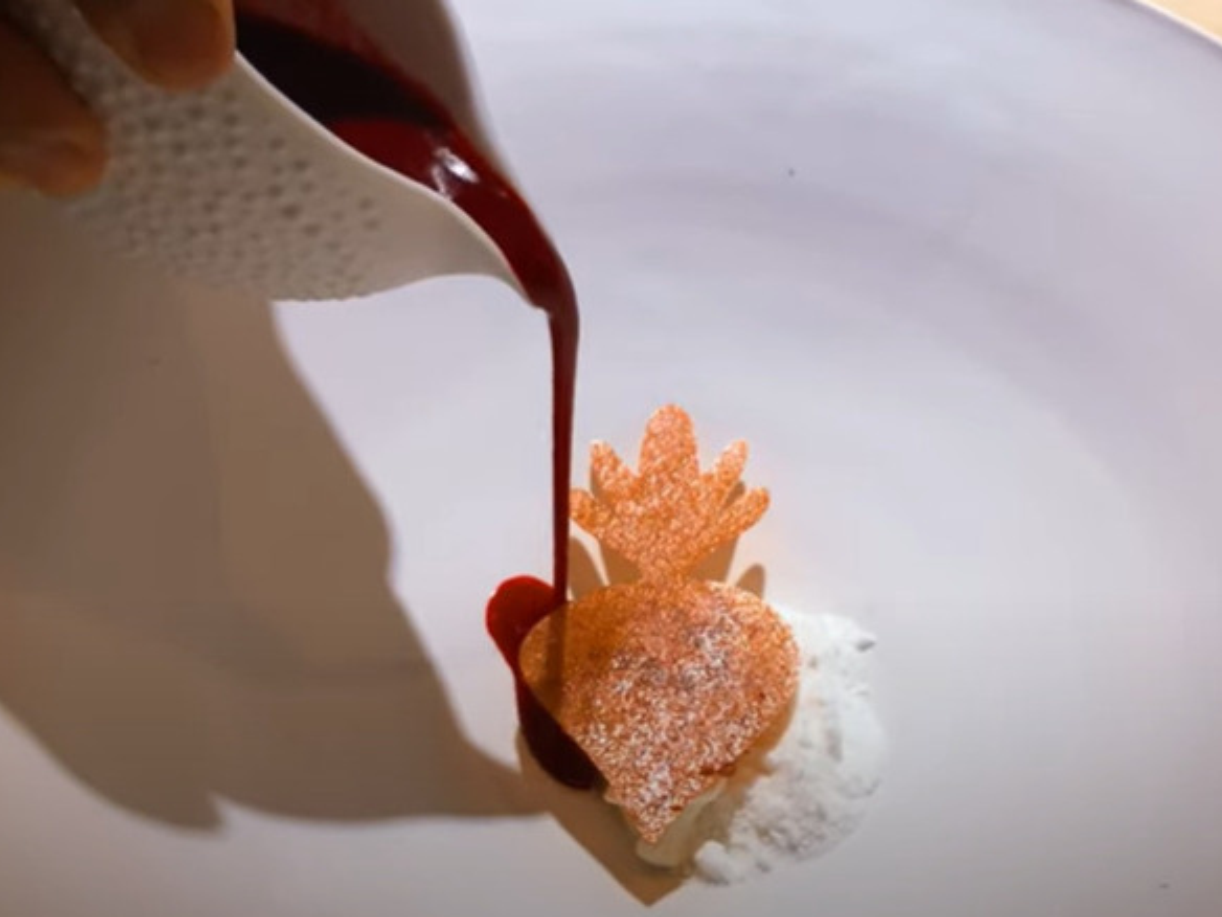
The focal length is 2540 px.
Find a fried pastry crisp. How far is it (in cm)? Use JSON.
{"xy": [664, 633], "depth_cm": 40.3}
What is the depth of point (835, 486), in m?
0.429
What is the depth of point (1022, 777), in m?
0.392
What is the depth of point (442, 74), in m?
0.369
